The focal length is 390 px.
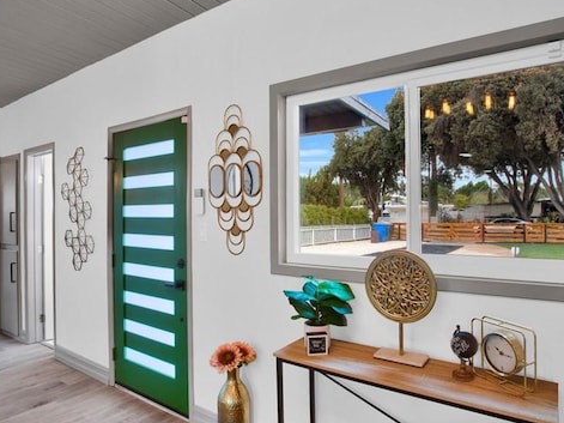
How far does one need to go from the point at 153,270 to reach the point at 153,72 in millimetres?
1447

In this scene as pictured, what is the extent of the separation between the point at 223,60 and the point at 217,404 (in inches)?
83.1

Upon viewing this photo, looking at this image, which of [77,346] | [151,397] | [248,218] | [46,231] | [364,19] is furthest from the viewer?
[46,231]

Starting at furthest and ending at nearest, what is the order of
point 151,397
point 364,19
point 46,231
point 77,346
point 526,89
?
point 46,231 → point 77,346 → point 151,397 → point 364,19 → point 526,89

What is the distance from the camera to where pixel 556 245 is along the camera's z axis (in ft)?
4.94

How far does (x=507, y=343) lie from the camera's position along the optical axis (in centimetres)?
135

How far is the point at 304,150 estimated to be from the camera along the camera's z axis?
2238mm

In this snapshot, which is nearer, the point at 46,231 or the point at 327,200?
the point at 327,200

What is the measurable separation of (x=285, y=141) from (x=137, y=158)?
1405 millimetres

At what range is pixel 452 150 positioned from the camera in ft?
5.73

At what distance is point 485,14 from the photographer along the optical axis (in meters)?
1.56

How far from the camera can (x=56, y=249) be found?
3.82m

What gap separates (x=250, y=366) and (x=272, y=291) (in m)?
0.49

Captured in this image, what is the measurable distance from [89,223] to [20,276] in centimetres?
168

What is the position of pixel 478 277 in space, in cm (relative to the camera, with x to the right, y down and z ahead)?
(85, 28, 164)

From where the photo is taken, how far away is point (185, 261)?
267cm

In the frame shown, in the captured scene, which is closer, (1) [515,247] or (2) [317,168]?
(1) [515,247]

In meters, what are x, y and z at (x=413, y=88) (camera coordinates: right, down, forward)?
(0.62, -0.58, 1.81)

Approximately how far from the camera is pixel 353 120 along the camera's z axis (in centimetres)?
205

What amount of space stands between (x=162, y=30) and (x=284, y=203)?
161 centimetres

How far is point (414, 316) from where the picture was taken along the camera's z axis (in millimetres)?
1583

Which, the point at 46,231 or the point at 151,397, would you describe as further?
the point at 46,231

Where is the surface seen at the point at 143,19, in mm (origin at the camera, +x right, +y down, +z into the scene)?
(-915, -1266, 2630)
